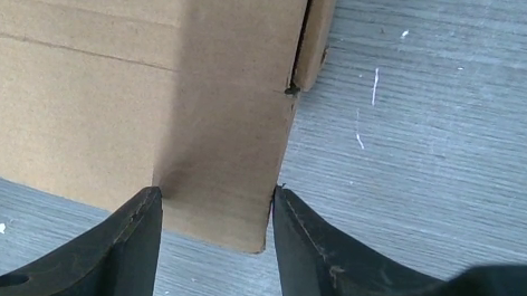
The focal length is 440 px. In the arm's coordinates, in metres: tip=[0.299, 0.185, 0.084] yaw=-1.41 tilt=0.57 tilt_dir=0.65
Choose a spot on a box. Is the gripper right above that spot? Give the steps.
Box: at (89, 36)
Spot straight below the gripper: (213, 193)
Error right in the picture ≈ -0.039 m
Error up in the picture ≈ 0.051 m
Picture right, in the arm's axes = (cos(yaw), sin(yaw)) = (cos(-1.41), sin(-1.41)) = (0.160, -0.987)
Picture up, in the arm's axes = (-sin(yaw), cos(yaw)) = (0.987, 0.160)
Move = error right × picture right + error up × picture up = -0.039 × (0.160, -0.987) + 0.051 × (0.987, 0.160) = (0.044, 0.047) m
Goal = tip + move = (0.299, 0.185) + (0.044, 0.047) = (0.343, 0.232) m
Distance to move = √(0.044² + 0.047²) = 0.064 m
Lined up (within 0.02 m)? 0.064 ≥ 0.02, so no
